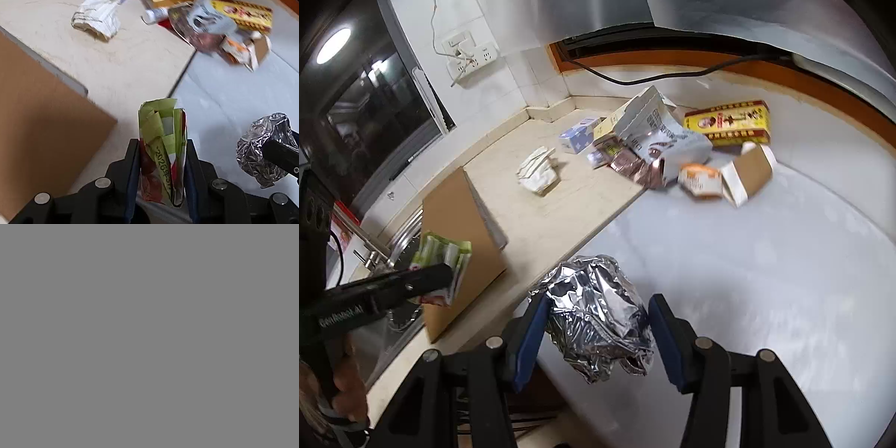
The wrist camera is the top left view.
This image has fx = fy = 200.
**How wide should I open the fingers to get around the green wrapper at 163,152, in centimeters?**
2.1 cm.

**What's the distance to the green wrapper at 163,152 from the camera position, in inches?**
4.0 in.

